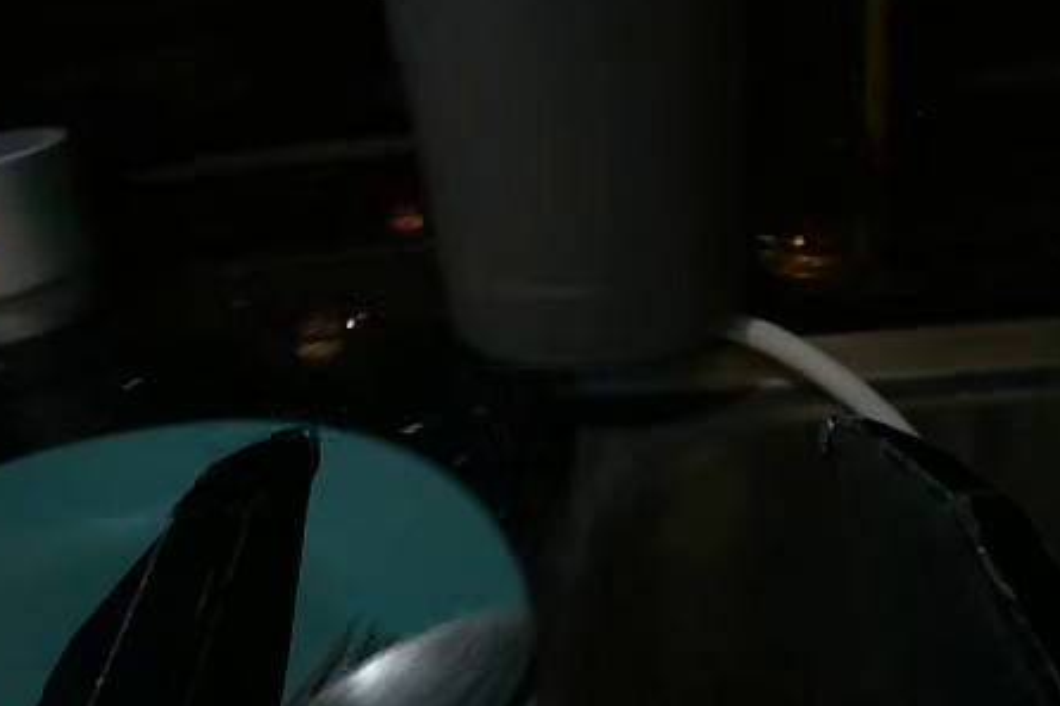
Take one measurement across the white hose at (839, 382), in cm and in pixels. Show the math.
Actual size: about 6.9 cm
Endpoints: (735, 321), (909, 423)
Size in pixels = sqrt((909 - 735)^2 + (423 - 321)^2) = 202 px
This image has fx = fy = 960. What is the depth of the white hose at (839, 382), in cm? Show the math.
Distance from the camera = focal length * actual size / size in pixels = 960 * 6.9 / 202 = 32.8 cm
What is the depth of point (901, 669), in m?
0.091
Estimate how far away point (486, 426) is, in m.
0.312
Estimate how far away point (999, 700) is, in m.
0.075
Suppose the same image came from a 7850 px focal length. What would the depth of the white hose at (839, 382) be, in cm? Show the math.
Distance from the camera = focal length * actual size / size in pixels = 7850 * 6.9 / 202 = 268.1 cm
